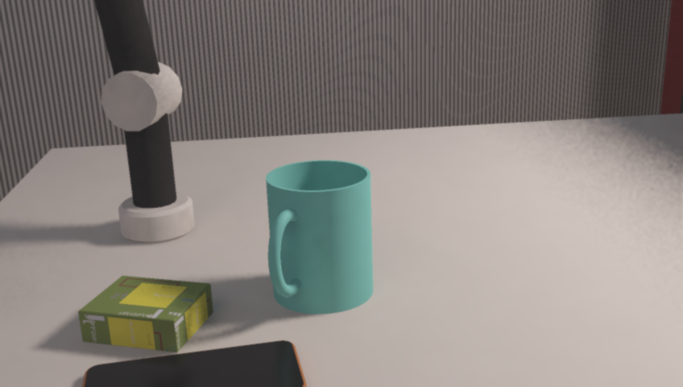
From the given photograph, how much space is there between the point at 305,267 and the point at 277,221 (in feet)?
0.181

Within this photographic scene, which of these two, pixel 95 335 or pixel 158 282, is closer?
pixel 95 335

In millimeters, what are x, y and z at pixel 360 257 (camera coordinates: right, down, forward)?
(16, 55, 670)

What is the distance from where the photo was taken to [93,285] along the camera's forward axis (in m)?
0.742

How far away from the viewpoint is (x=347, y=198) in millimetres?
645

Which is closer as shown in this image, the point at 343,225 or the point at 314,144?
the point at 343,225

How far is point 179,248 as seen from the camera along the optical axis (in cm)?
81.9

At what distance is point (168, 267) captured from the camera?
775 mm

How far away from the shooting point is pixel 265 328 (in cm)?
65.0

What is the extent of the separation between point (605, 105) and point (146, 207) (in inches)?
106.40

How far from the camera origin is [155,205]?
836 mm

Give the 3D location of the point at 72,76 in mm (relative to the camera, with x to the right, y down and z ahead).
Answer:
(-885, -383, 2588)

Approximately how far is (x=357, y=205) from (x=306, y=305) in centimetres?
9.7

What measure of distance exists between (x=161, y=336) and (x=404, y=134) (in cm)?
69.3

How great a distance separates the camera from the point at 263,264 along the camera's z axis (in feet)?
2.536

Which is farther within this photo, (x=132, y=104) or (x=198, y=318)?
(x=132, y=104)

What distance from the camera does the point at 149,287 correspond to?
0.666m
